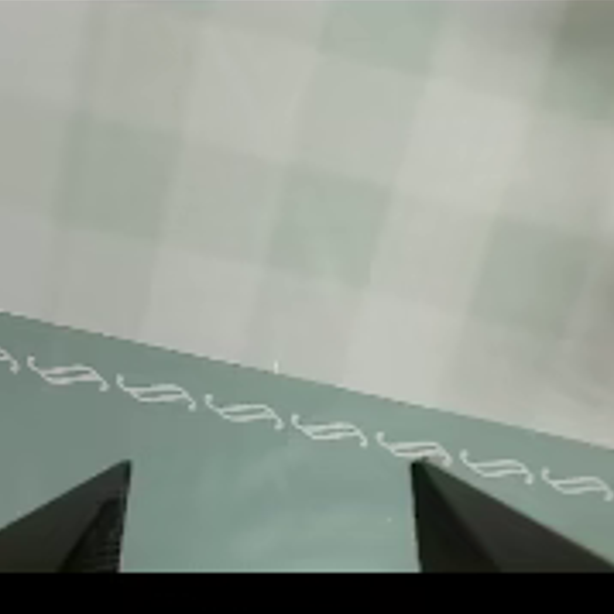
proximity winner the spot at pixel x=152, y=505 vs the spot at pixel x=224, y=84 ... spot at pixel x=224, y=84
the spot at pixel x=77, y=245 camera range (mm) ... 297
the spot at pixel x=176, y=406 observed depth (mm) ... 319
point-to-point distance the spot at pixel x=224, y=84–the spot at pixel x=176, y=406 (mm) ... 128
